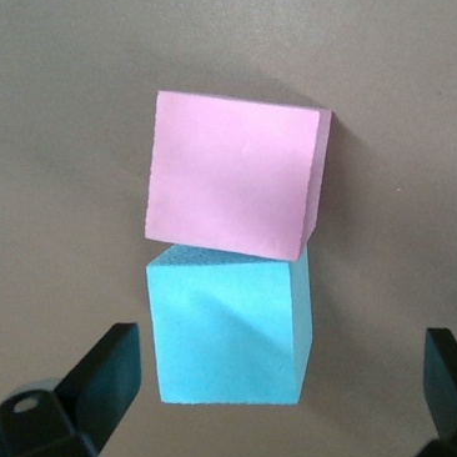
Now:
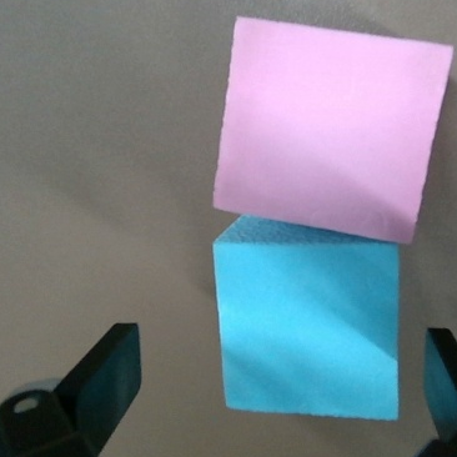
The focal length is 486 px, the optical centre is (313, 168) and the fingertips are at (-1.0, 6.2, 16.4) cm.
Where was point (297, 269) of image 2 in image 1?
[213, 284]
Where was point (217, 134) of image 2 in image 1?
[147, 179]
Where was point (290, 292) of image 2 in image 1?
[208, 303]
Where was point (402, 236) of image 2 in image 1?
[291, 255]
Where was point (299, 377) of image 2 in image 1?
[218, 372]
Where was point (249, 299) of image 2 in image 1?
[176, 309]
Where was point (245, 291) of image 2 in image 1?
[173, 303]
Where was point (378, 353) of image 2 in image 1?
[280, 350]
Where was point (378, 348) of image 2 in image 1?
[279, 346]
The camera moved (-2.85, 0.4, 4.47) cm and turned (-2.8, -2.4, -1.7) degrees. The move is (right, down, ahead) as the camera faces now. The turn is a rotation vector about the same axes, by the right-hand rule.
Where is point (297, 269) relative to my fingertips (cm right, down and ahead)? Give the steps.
In image 1: (213, 284)
Lens distortion: small
Corrected for the turn = (213, 284) rotated by (2.8, 2.4, 1.7) degrees = (232, 256)
Disparity in x = 232 - 297 = -65 px
Pixels from centre = 232 - 313 = -81 px
Depth = (focal length * move right - pixels from centre * move ahead) / disparity = (486 * (-2.85) - (-81) * 4.47) / (-65) = (-1385.1 - (-362.07)) / (-65) = -1023.03 / (-65) = 15.7 cm
Right of the camera = (x - centre x) * depth / focal length = (297 - 313) * 15.7 / 486 = -0.5 cm
Down from the camera = (y - centre y) * depth / focal length = (269 - 168) * 15.7 / 486 = 3.3 cm
From the fingertips = (right, down, depth) - fingertips = (-0.5, 3.3, 15.7) - (-1.0, 6.2, 16.4) = (0.5, -2.9, -0.7) cm
Would closing now pinch that exact spot? no
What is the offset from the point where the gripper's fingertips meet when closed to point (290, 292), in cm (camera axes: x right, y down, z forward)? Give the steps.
In image 1: (208, 303)
Lens distortion: small
Corrected for the turn = (208, 303) rotated by (2.8, 2.4, 1.7) degrees = (227, 274)
Disparity in x = 227 - 290 = -63 px
Pixels from centre = 227 - 313 = -86 px
Depth = (focal length * move right - pixels from centre * move ahead) / disparity = (486 * (-2.85) - (-86) * 4.47) / (-63) = (-1385.1 - (-384.42)) / (-63) = -1000.68 / (-63) = 15.9 cm
Right of the camera = (x - centre x) * depth / focal length = (290 - 313) * 15.9 / 486 = -0.8 cm
Down from the camera = (y - centre y) * depth / focal length = (292 - 168) * 15.9 / 486 = 4.1 cm
From the fingertips = (right, down, depth) - fingertips = (-0.8, 4.1, 15.9) - (-1.0, 6.2, 16.4) = (0.2, -2.1, -0.5) cm
Would closing now pinch that exact spot? no
